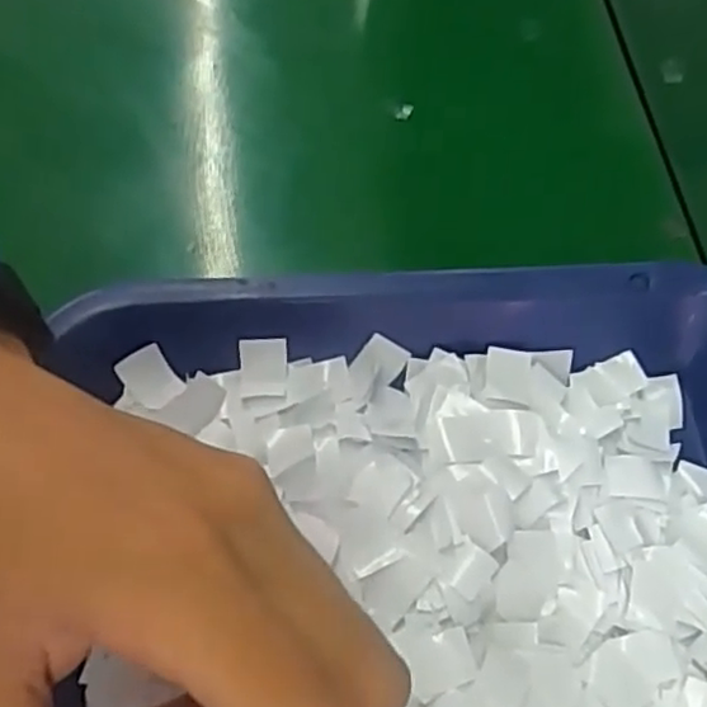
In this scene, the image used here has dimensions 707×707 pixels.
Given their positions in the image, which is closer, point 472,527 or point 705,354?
point 472,527

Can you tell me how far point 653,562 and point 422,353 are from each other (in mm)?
99

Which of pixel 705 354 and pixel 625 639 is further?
pixel 705 354

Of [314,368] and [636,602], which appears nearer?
[636,602]

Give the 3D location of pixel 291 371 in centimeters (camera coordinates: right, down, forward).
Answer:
(-2.0, 0.6, 27.1)

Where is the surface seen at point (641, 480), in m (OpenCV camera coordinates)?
(0.095, 0.042, 0.260)

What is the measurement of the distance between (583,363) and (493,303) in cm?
4.2

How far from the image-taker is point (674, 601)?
0.774 ft

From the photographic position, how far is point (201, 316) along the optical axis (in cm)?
26.5

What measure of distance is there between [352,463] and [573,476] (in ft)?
0.230

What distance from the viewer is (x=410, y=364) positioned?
10.79 inches

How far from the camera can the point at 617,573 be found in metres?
0.243

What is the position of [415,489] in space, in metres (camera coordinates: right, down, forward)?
(0.020, 0.042, 0.250)

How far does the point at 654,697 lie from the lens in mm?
229

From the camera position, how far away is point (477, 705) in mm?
224

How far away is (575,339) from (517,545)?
0.076 m

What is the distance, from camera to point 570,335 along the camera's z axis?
0.907 ft

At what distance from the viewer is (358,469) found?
25.2cm

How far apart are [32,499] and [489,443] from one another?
0.489 feet

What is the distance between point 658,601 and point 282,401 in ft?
0.429

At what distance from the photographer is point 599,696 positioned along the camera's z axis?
0.744ft
